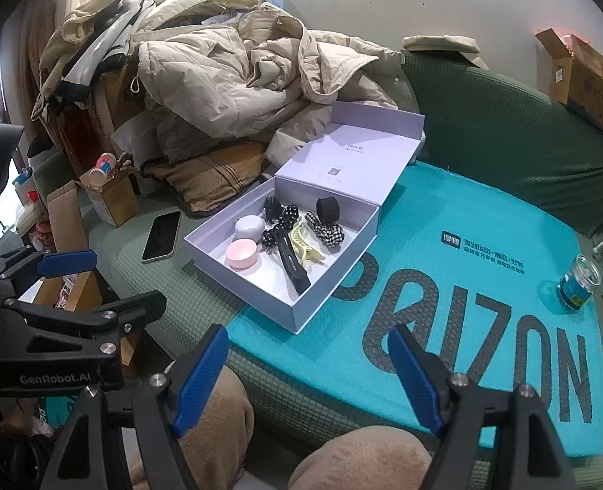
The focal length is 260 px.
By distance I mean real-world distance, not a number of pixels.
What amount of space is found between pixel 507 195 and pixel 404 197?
0.337 m

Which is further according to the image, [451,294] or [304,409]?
[451,294]

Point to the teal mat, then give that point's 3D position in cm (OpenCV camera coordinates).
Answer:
[456, 304], at (22.6, 8.4, 32.0)

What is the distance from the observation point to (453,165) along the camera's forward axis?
61.7 centimetres

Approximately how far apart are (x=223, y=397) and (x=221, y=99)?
0.512 m

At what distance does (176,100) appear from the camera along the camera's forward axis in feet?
1.355

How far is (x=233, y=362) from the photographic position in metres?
0.297

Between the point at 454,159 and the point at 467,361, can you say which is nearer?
the point at 467,361

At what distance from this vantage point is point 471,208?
48.9cm

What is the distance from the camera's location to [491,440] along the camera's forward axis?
167 mm

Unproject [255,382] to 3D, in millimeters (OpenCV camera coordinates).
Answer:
(-58, 171, 286)

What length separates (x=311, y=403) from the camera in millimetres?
258

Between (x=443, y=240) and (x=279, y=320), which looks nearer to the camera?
(x=279, y=320)

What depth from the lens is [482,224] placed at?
0.447 meters

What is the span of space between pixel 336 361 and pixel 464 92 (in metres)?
0.697

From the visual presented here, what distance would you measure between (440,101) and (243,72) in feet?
1.714

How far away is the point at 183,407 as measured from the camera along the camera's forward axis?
63 mm

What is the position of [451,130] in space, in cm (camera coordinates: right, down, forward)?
(40.6, -32.1, 57.0)
